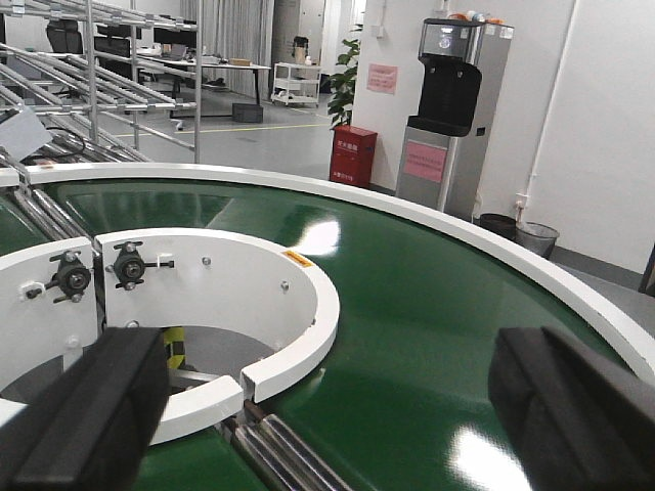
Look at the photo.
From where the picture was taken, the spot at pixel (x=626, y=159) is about 274 cm away.
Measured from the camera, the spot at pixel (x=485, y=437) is 66 cm away.
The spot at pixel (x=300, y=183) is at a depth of 157 cm.
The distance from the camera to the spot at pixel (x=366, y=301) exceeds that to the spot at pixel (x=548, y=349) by 86 cm.
